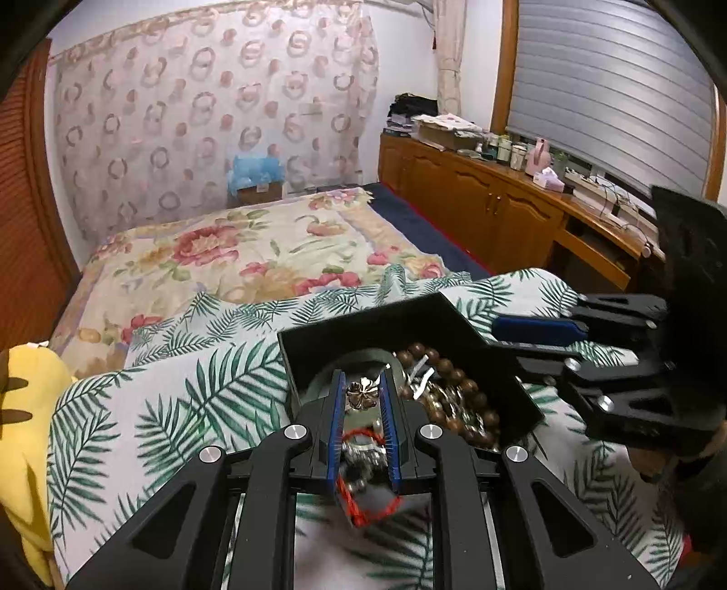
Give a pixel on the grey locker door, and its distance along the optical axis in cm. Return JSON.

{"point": null, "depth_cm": null}

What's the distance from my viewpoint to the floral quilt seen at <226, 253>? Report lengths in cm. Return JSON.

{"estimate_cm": 85.2}

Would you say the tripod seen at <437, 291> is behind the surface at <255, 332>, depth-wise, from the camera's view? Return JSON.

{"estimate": null}

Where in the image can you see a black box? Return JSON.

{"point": [400, 317]}

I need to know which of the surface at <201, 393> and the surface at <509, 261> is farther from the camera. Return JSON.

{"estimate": "surface at <509, 261>"}

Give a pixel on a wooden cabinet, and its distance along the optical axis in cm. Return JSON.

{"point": [500, 213], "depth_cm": 124.8}

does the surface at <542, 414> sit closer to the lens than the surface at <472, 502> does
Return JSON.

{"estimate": false}

